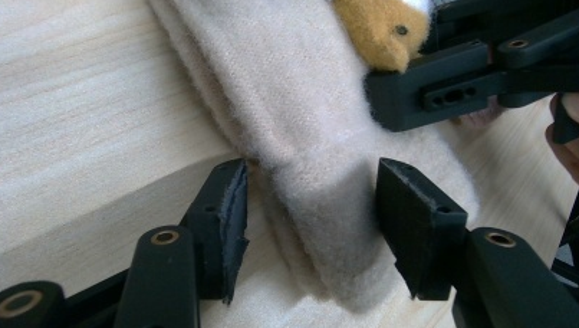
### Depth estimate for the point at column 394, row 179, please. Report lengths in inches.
3.4 inches

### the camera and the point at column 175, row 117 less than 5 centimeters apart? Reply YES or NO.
NO

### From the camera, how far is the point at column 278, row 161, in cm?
8.7 centimeters

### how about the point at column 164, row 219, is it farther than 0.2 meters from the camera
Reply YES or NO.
NO

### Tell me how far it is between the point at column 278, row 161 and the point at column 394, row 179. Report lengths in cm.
3.2 centimeters

